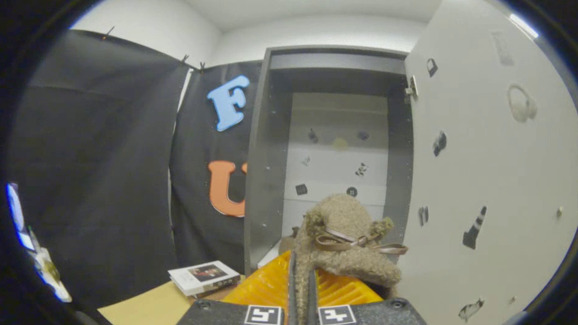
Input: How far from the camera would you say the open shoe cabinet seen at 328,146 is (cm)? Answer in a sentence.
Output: The open shoe cabinet seen at 328,146 has a depth from the camera of 68.3cm.
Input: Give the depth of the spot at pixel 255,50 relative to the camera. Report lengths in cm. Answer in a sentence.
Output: The camera is separated from the spot at pixel 255,50 by 127.4cm.
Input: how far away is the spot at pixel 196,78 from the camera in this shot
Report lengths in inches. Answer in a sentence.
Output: Relative to the camera, the spot at pixel 196,78 sits at a depth of 45.3in.
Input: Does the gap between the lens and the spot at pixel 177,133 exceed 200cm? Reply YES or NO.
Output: NO
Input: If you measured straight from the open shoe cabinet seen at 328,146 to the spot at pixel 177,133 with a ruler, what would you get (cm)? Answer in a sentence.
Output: The vector from the open shoe cabinet seen at 328,146 to the spot at pixel 177,133 has a length of 94.5cm.
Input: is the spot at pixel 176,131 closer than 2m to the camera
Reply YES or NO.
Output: YES
